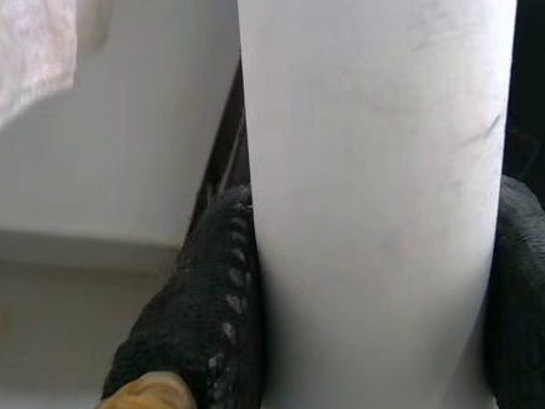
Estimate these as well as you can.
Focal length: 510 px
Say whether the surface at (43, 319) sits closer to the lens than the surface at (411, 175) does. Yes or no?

no

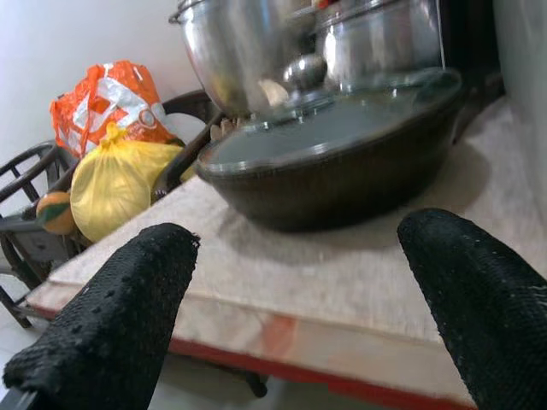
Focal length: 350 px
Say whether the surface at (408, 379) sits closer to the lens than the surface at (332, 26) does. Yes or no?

yes

